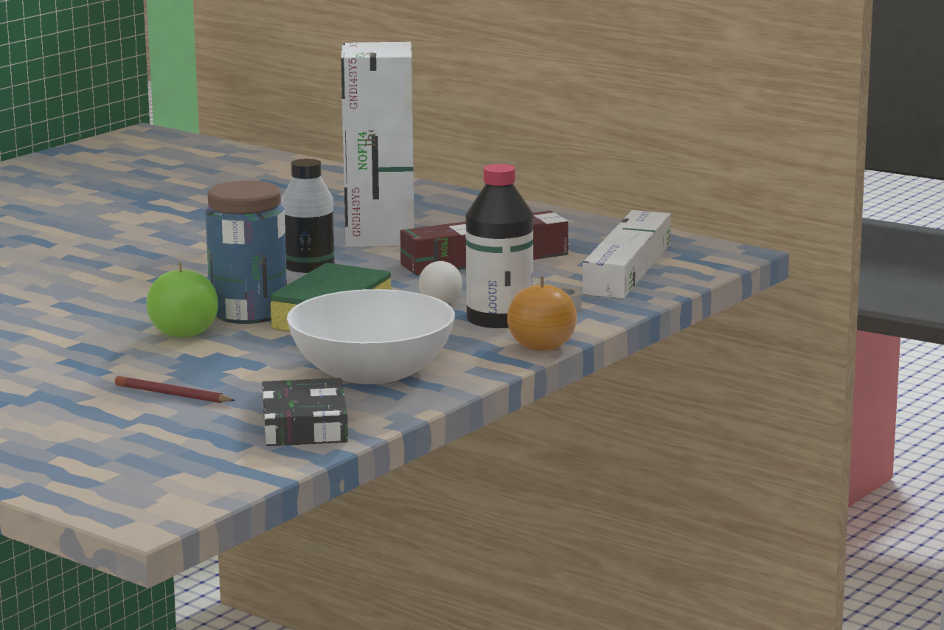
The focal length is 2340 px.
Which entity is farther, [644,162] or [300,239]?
[644,162]

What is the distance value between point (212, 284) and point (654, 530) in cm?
79.4

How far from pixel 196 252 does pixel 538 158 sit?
497 mm

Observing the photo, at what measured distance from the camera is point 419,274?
7.813 ft

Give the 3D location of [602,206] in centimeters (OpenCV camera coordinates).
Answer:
(15.2, -12.6, 273.4)

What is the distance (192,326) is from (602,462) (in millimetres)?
795

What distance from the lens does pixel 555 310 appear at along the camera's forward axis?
84.00 inches

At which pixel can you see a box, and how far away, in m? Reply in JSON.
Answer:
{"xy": [304, 412], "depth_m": 1.948}

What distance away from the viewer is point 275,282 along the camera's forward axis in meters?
2.24

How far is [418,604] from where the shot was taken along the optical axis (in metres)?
3.09

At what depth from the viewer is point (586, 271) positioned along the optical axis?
230.9 centimetres

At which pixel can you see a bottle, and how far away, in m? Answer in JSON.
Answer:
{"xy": [497, 248], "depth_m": 2.199}

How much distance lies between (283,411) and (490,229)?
1.117ft

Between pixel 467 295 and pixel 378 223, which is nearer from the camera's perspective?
pixel 467 295

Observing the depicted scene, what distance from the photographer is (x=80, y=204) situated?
2639 millimetres

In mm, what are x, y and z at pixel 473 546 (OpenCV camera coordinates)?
(1, 297, 3003)

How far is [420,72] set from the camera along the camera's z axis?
2852 mm

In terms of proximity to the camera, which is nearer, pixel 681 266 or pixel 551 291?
pixel 551 291

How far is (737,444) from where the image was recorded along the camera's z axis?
8.871 feet
